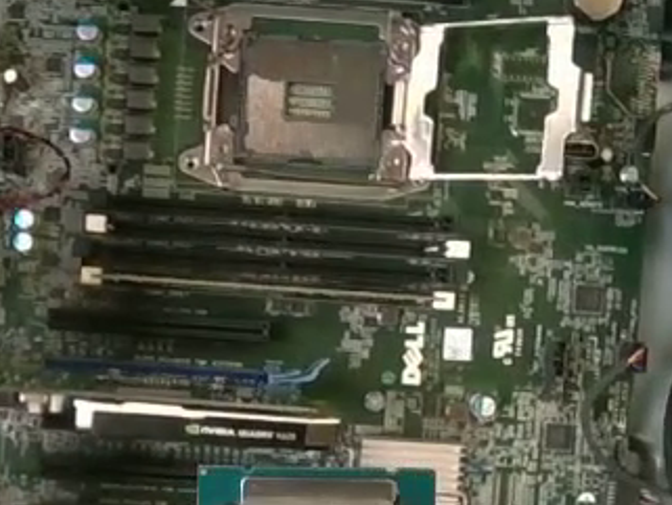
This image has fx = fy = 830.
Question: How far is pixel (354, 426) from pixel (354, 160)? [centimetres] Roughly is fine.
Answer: About 11 cm

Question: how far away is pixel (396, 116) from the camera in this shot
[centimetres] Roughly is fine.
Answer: About 35 cm

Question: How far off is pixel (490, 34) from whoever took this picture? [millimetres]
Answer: About 359 mm

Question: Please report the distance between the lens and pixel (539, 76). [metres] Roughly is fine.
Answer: About 0.36 m

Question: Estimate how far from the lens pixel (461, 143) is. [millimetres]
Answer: About 355 mm

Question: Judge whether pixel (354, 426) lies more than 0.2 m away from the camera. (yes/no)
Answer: Yes

